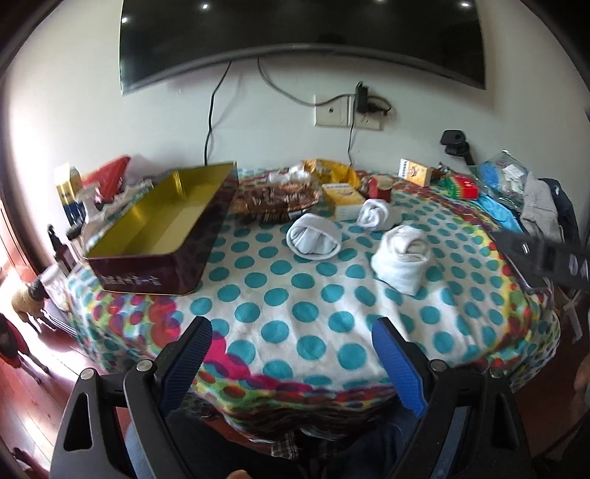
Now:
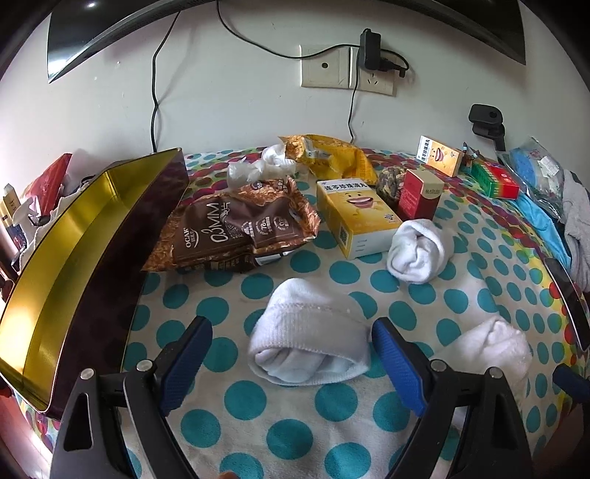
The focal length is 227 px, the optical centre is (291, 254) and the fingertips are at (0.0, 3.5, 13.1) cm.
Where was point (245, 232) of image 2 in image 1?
[284, 200]
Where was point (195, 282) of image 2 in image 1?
[254, 227]
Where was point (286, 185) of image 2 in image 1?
[304, 185]
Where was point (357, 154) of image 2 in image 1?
[349, 171]
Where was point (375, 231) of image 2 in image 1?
[351, 205]
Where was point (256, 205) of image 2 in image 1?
[288, 191]
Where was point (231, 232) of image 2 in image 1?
[276, 201]
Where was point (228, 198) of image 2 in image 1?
[273, 188]
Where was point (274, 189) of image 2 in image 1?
[297, 186]
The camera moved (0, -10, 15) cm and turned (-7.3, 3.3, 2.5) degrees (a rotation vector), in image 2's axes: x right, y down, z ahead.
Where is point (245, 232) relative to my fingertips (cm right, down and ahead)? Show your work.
Same point in image 1: (284, 200)
Lens distortion: small
Without the rotation = (284, 200) rotated by (7.3, -3.3, -2.5) degrees = (267, 169)
Shift in y = 169 - 232 = -63 px
Pixels from centre = 169 - 254 = -85 px
Depth = (focal length · move down - pixels from centre · move ahead) / shift = (227 · (-10) - (-85) · 15) / (-63) = (-2270 - (-1275)) / (-63) = -995 / (-63) = 15.8 cm
Right of the camera = (x - centre x) · depth / focal length = (245 - 291) · 15.8 / 227 = -3.2 cm
Down from the camera = (y - centre y) · depth / focal length = (232 - 254) · 15.8 / 227 = -1.5 cm
From the fingertips = (right, down, depth) - fingertips = (-3.2, -1.5, 15.8) - (0.0, 3.5, 13.1) = (-3.2, -5.0, 2.7) cm
Is that point where the fingertips would close? no
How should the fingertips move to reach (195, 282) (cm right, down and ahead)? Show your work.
Same point in image 1: (254, 227)
Lens distortion: small
Without the rotation = (254, 227) rotated by (7.3, -3.3, -2.5) degrees = (238, 199)
Shift in y = 199 - 282 = -83 px
Pixels from centre = 199 - 254 = -55 px
Depth = (focal length · move down - pixels from centre · move ahead) / shift = (227 · (-10) - (-55) · 15) / (-83) = (-2270 - (-825)) / (-83) = -1445 / (-83) = 17.4 cm
Right of the camera ≈ -7.8 cm
Down from the camera ≈ 2.3 cm
From the fingertips = (right, down, depth) - fingertips = (-7.8, 2.3, 17.4) - (0.0, 3.5, 13.1) = (-7.8, -1.2, 4.3) cm
Is that point where the fingertips would close? no
